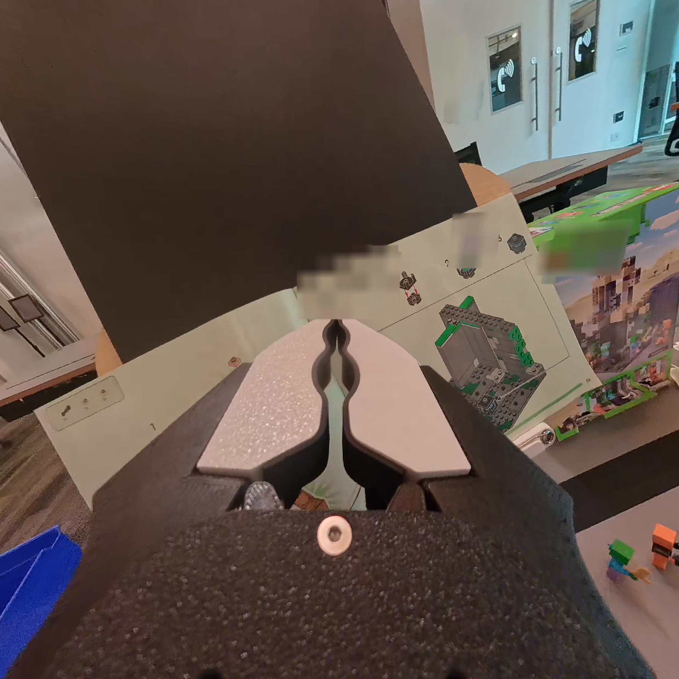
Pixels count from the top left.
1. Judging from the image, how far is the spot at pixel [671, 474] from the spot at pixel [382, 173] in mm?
The distance separating the spot at pixel [671, 474] and the spot at pixel [382, 173] is roughly 441 mm.
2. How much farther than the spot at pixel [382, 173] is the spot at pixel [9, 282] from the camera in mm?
The depth of the spot at pixel [9, 282] minus the depth of the spot at pixel [382, 173] comes out to 3378 mm.
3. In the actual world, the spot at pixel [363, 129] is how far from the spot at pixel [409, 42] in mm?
The straight-line distance between the spot at pixel [363, 129] and the spot at pixel [409, 42] is 5230 mm.
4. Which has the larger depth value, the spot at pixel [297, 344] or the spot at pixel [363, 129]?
Of the spot at pixel [297, 344] and the spot at pixel [363, 129], the more remote from the camera is the spot at pixel [363, 129].
